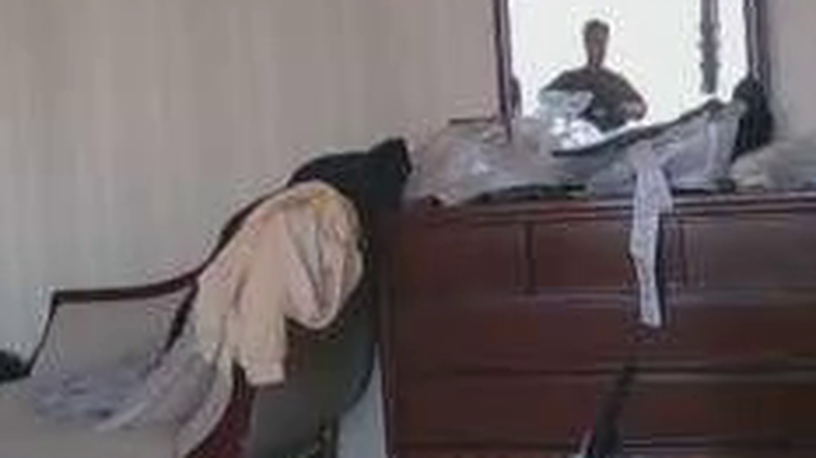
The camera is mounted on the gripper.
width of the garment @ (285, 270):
0.30 m
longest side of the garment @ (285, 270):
0.47 m
